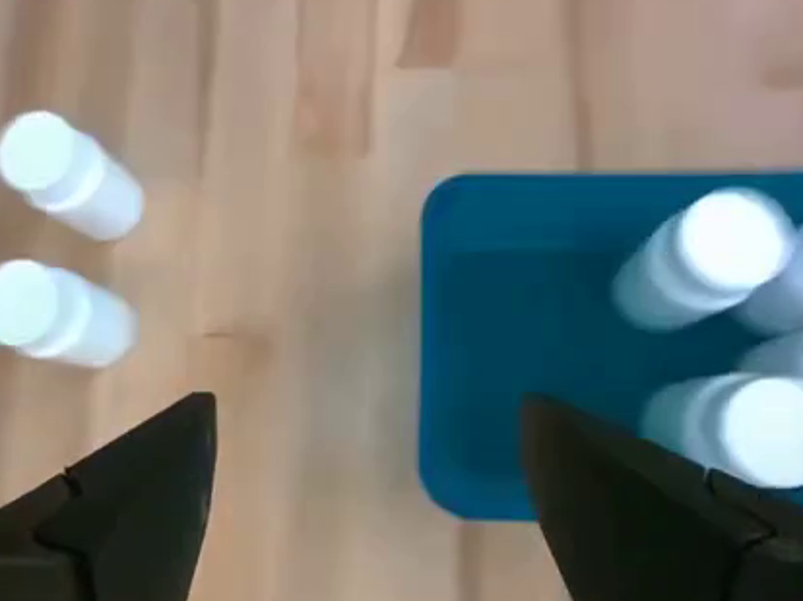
Operator: Moving your eyes upward from the bottom of the picture, which do you hit first: the round white cap at (780,429) or the bottle at (716,251)?
Robot: The round white cap.
Operator: Does a band rising from the image's bottom edge touch the round white cap at (780,429) before it touches the bottle at (716,251)?
Robot: Yes.
